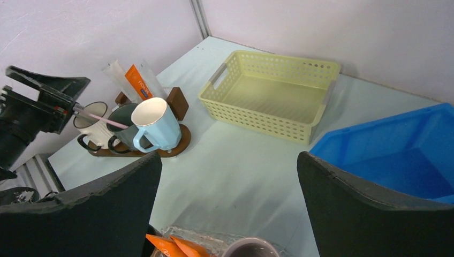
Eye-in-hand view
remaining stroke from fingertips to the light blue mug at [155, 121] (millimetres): 226
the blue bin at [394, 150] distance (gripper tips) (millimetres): 437
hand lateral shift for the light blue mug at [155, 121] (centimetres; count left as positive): +14.9
